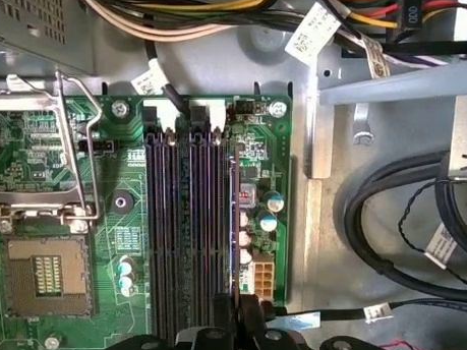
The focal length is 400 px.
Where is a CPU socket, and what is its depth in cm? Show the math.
Position in the image: (43, 274)
Endpoints: (5, 278), (91, 275)
Apparent size = sqrt((91 - 5)^2 + (278 - 275)^2) = 86 px
True size: about 4.2 cm
Depth = focal length * true size / apparent size = 400 * 4.2 / 86 = 19.5 cm
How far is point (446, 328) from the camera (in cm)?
22.3
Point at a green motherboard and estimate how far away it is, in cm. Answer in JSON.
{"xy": [115, 254], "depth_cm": 19.9}
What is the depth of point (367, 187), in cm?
20.2
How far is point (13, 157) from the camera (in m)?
0.187
